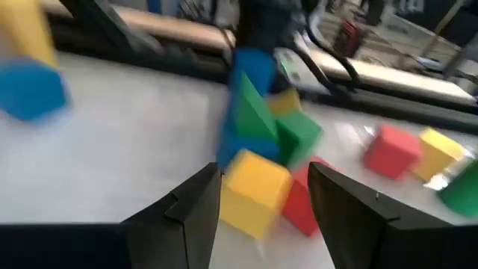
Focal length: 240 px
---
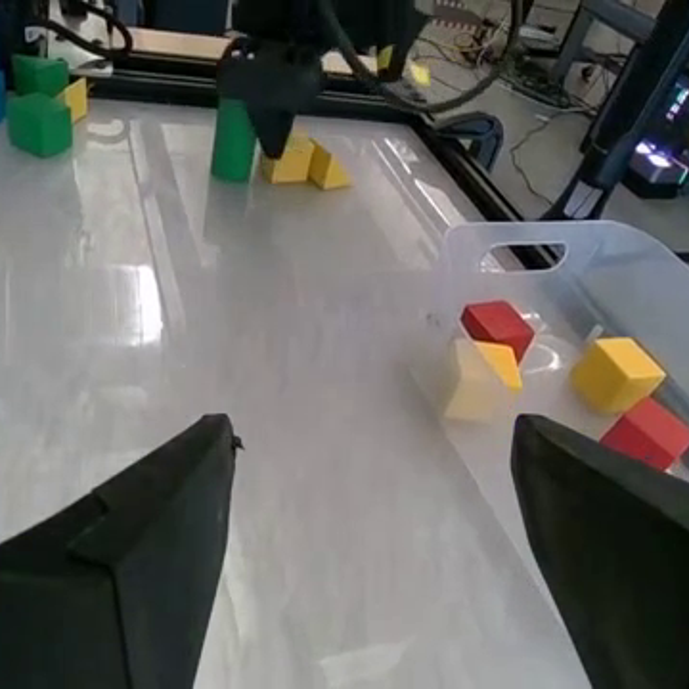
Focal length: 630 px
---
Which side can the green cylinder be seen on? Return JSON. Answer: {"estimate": "left"}
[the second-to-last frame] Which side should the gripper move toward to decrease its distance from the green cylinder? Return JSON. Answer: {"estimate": "right"}
